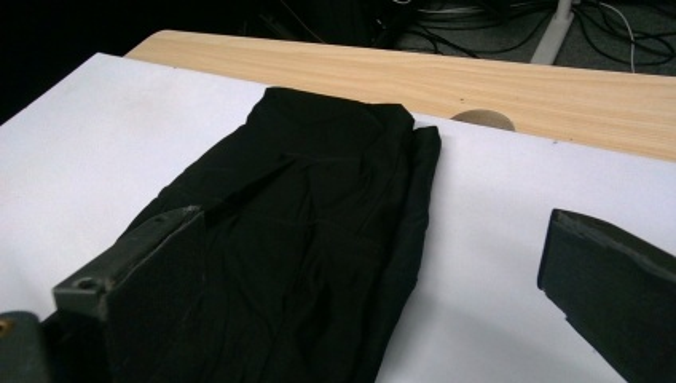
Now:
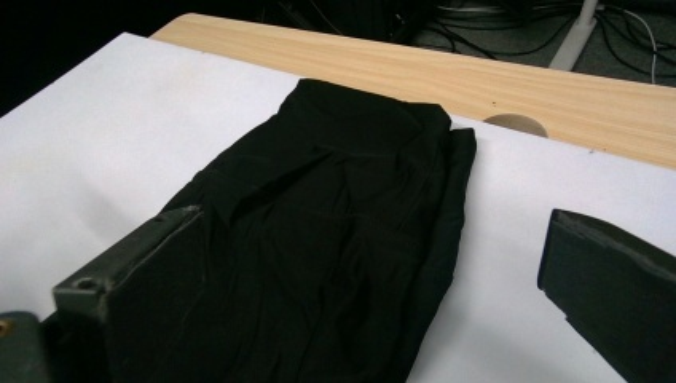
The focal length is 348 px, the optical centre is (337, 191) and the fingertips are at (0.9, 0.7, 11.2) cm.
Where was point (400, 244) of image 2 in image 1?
[362, 249]
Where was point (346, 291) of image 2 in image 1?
[307, 299]
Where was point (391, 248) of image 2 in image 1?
[352, 253]
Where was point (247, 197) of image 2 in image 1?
[211, 210]
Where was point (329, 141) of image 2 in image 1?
[294, 148]
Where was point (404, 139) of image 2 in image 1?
[367, 141]
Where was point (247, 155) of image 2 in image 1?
[213, 168]
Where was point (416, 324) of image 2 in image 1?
[380, 330]
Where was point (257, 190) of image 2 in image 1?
[221, 203]
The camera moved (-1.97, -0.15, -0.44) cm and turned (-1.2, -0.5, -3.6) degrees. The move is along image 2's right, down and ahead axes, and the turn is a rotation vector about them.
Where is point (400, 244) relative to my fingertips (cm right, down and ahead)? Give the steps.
Same point in image 1: (362, 249)
Lens distortion: small
Corrected for the turn = (362, 249) rotated by (1.2, 0.5, 3.6) degrees = (362, 243)
Parallax in x = 362 - 400 = -38 px
Pixels from centre = 362 - 337 = 25 px
Depth = (focal length * move right - pixels from centre * move ahead) / parallax = (348 * (-1.97) - 25 * (-0.44)) / (-38) = (-685.56 - (-11)) / (-38) = -674.56 / (-38) = 17.8 cm
Right of the camera = (x - centre x) * depth / focal length = (400 - 337) * 17.8 / 348 = 3.2 cm
Down from the camera = (y - centre y) * depth / focal length = (244 - 191) * 17.8 / 348 = 2.7 cm
Offset = (right, down, depth) - fingertips = (3.2, 2.7, 17.8) - (0.9, 0.7, 11.2) = (2.3, 2.0, 6.6) cm
Would closing now pinch that exact spot? no
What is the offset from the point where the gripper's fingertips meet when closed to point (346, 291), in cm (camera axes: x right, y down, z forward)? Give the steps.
Same point in image 1: (307, 299)
Lens distortion: small
Corrected for the turn = (307, 299) rotated by (1.2, 0.5, 3.6) degrees = (304, 289)
Parallax in x = 304 - 346 = -42 px
Pixels from centre = 304 - 337 = -33 px
Depth = (focal length * move right - pixels from centre * move ahead) / parallax = (348 * (-1.97) - (-33) * (-0.44)) / (-42) = (-685.56 - 14.52) / (-42) = -700.08 / (-42) = 16.7 cm
Right of the camera = (x - centre x) * depth / focal length = (346 - 337) * 16.7 / 348 = 0.4 cm
Down from the camera = (y - centre y) * depth / focal length = (291 - 191) * 16.7 / 348 = 4.8 cm
Offset = (right, down, depth) - fingertips = (0.4, 4.8, 16.7) - (0.9, 0.7, 11.2) = (-0.5, 4.1, 5.5) cm
Would closing now pinch that exact spot? no
